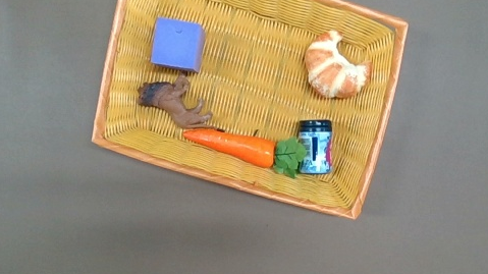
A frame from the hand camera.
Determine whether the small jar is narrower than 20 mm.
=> no
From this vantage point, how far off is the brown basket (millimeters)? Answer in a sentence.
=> The range from the camera to the brown basket is 597 mm.
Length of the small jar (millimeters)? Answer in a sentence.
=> Taking its longest dimension, the small jar measures about 77 mm.
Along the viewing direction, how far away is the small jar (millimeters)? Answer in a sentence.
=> The small jar has a depth from the camera of 568 mm.
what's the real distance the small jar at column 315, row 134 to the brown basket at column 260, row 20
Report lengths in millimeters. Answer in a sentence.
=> The actual distance between the small jar at column 315, row 134 and the brown basket at column 260, row 20 is close to 195 mm.
